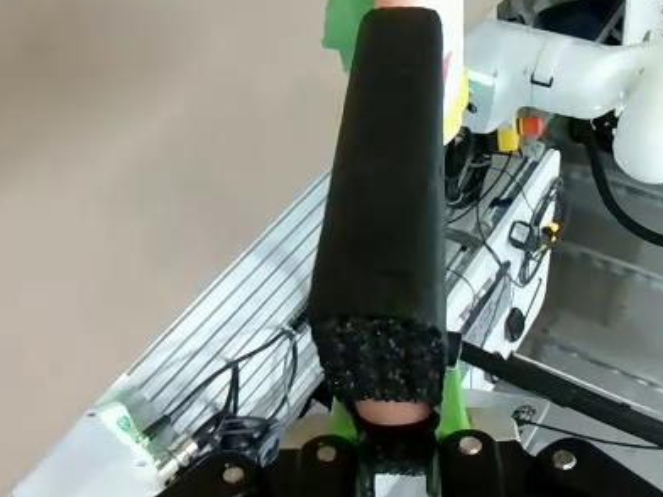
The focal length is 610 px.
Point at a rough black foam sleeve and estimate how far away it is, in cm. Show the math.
Location: (378, 273)
Opposite edges: (327, 207), (443, 207)
Apparent size = 443 - 327 = 116 px
Real size ≈ 1.8 cm
Depth = focal length · real size / apparent size = 610 · 1.8 / 116 = 9.5 cm
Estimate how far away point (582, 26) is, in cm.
200.0
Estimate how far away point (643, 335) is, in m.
2.89
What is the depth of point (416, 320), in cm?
8.3
